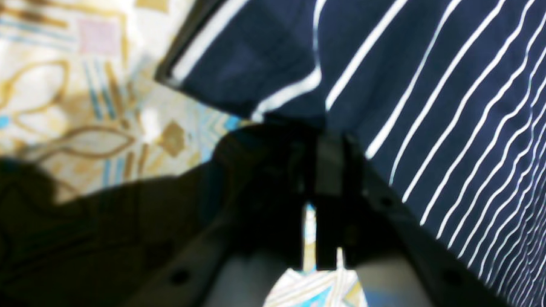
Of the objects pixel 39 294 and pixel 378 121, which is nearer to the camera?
pixel 39 294

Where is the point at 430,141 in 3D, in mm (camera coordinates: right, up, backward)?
(80, 6, -156)

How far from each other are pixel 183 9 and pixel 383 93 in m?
0.077

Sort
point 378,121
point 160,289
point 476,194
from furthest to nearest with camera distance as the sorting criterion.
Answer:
1. point 476,194
2. point 378,121
3. point 160,289

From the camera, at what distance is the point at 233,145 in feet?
0.309

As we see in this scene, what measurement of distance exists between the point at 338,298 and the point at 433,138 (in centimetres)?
9.2

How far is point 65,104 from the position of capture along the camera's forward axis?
0.251ft

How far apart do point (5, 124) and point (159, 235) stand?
3.9 cm

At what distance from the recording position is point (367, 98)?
12.1 centimetres

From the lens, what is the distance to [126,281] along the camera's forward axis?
89mm

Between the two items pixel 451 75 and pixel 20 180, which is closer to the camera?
pixel 20 180

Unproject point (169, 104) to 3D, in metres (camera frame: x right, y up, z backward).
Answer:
(-0.025, 0.012, -0.087)

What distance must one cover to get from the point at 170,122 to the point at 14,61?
30 millimetres

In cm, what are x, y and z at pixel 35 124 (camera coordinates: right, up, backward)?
(-4.7, 0.6, -7.5)

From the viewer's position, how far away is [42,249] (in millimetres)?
79

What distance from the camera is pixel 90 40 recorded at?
77 mm

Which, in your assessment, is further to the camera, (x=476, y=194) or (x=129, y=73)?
(x=476, y=194)

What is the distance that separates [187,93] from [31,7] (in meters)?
0.032

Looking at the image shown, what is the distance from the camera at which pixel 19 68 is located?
7.2cm

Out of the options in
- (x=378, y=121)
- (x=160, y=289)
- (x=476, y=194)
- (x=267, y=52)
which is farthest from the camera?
(x=476, y=194)

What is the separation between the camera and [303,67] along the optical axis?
97 millimetres

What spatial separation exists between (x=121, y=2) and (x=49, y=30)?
0.049ft

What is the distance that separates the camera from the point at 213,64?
8.6cm
